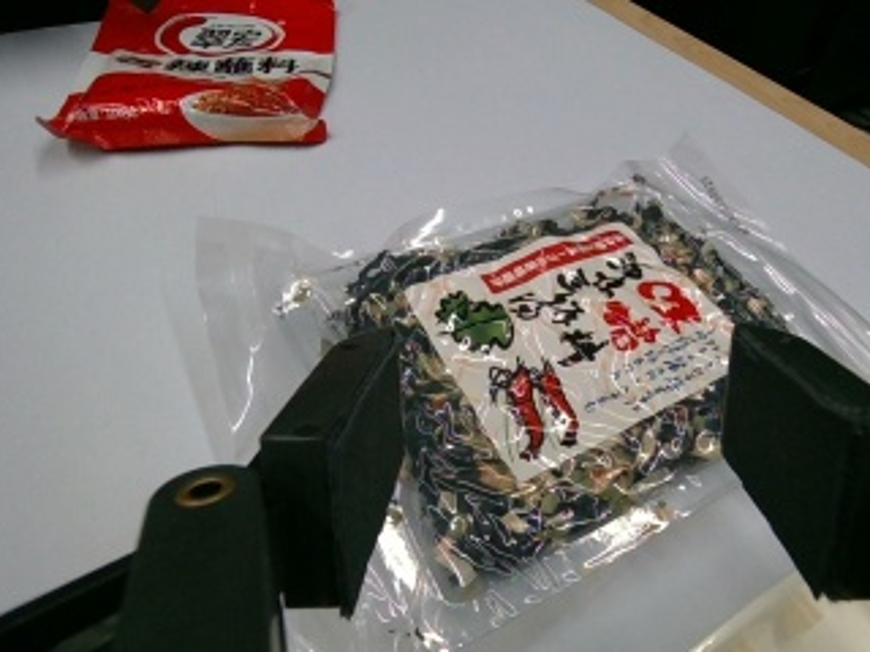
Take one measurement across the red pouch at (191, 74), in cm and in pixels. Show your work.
Actual span ≈ 15.6 cm
Endpoints: (80, 74), (330, 74)
Span in pixels = 330 - 80 = 250 px
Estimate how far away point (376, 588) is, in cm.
18.9
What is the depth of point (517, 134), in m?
0.371
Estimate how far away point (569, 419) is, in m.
0.220
